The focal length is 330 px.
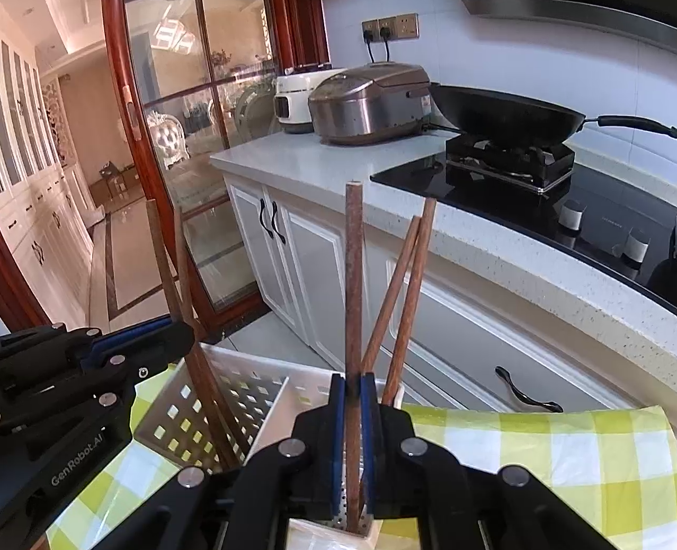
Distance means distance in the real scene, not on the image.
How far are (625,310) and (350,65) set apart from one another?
1.260m

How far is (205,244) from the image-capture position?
136.2 centimetres

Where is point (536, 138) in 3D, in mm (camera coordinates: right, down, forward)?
(320, -233, 431)

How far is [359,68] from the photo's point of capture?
0.767m

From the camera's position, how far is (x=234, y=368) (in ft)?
0.673

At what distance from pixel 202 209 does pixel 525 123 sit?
1.230 m

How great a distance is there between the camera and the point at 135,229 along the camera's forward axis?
3003 mm

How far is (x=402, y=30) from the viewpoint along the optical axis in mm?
850

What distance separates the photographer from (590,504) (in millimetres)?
171

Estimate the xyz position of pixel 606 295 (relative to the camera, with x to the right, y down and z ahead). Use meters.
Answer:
(0.283, 0.014, 0.259)

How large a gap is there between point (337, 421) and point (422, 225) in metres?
0.088

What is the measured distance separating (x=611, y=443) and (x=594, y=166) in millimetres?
664

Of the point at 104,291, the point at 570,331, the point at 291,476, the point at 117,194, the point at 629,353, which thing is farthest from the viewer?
the point at 117,194

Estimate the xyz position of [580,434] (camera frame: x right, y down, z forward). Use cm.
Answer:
(24.4, 15.5, 23.1)

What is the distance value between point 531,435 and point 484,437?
0.049 meters

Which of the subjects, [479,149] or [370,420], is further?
[479,149]

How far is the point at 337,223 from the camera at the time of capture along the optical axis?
25.39 inches

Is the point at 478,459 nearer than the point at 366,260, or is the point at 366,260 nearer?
the point at 478,459

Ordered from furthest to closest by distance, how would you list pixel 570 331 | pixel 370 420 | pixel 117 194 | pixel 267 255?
pixel 117 194 > pixel 267 255 > pixel 570 331 > pixel 370 420

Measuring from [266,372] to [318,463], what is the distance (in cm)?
12.9

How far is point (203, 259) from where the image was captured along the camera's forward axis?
4.545 ft

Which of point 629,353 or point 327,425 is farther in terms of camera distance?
point 629,353

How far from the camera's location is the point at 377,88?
70.3 cm
